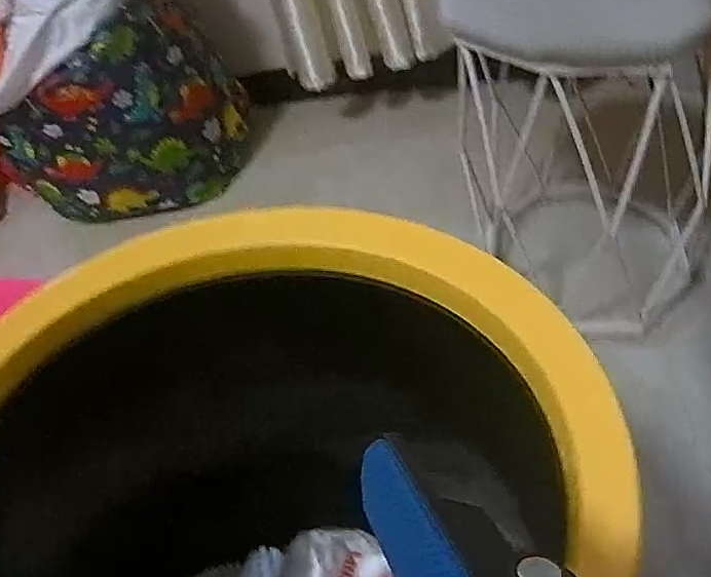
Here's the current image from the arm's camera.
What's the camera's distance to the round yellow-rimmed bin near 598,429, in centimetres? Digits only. 18.4
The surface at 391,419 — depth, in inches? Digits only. 11.7
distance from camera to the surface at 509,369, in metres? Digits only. 0.228
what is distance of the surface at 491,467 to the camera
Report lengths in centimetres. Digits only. 25.2
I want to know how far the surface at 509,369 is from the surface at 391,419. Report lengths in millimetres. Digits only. 87
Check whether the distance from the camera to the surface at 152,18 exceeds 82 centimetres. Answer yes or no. yes
